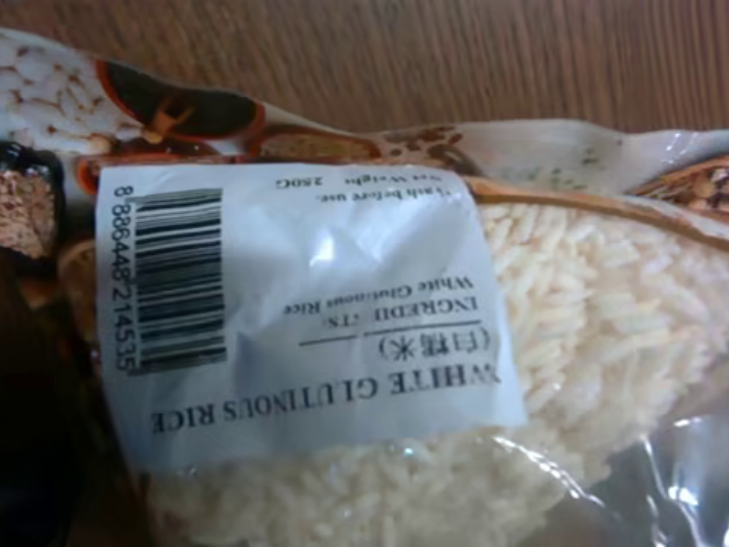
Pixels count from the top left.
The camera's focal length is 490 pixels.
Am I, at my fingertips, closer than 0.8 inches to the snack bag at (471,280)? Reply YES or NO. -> NO
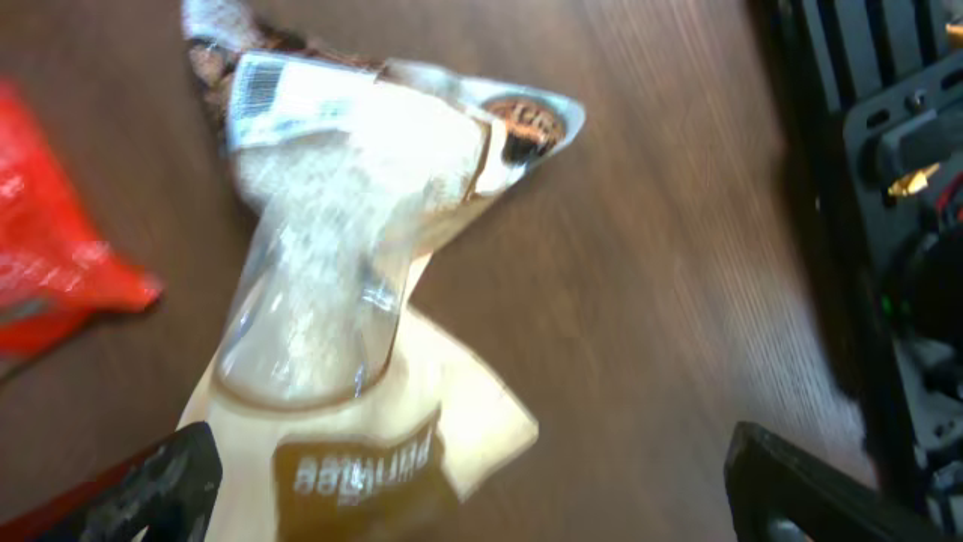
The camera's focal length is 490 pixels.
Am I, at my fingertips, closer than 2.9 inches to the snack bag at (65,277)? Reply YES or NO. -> NO
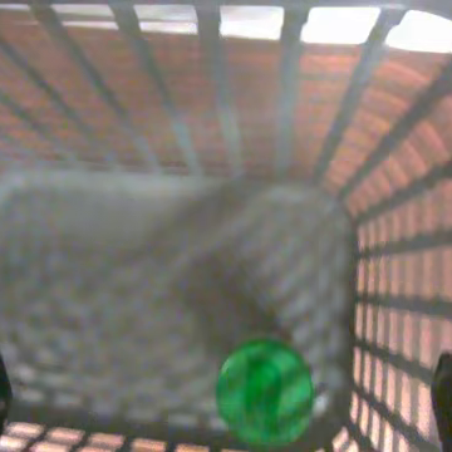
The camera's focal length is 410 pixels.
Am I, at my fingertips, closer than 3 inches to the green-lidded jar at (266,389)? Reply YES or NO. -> NO
